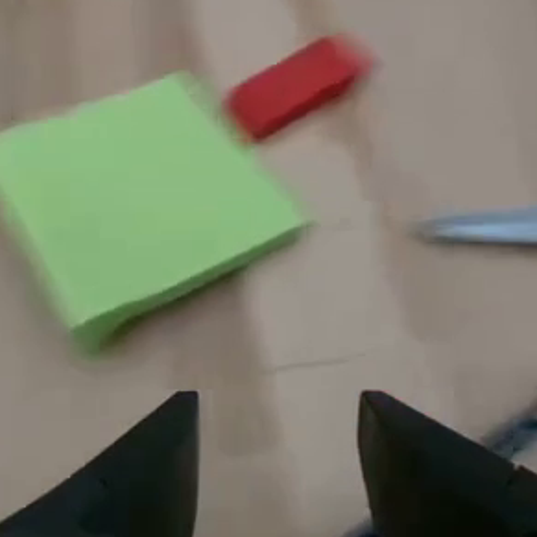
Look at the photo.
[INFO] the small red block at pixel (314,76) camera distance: 0.202 m.
